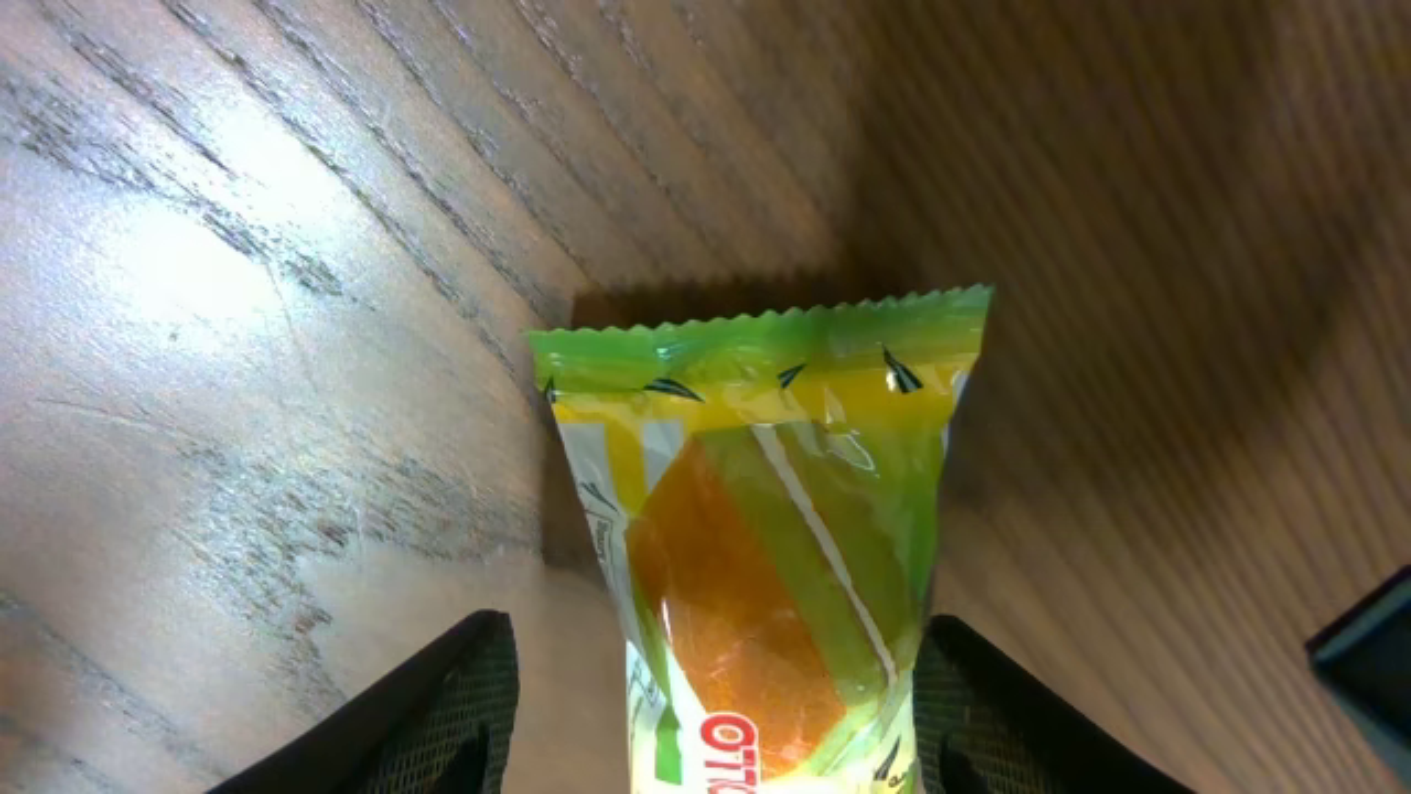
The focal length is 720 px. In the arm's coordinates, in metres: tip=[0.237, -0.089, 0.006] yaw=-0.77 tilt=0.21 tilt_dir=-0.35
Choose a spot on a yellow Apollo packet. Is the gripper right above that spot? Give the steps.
Yellow Apollo packet: at (752, 426)
Going straight down, the gripper lands at: (703, 650)
Offset right in the picture ≈ 0.007 m
Offset up in the picture ≈ 0.030 m
Picture right, in the arm's axes = (cos(yaw), sin(yaw)) = (cos(-0.77), sin(-0.77)) = (0.718, -0.696)
Picture up, in the arm's axes = (-sin(yaw), cos(yaw)) = (0.696, 0.718)
Move = offset right * picture right + offset up * picture up = 0.007 * (0.718, -0.696) + 0.030 * (0.696, 0.718) = (0.026, 0.017) m
Target = tip + move = (0.237, -0.089) + (0.026, 0.017) = (0.263, -0.072) m
Distance to move = sqrt(0.026^2 + 0.017^2) = 0.031 m
Lined up (within 0.02 m)? 0.031 >= 0.02, so no
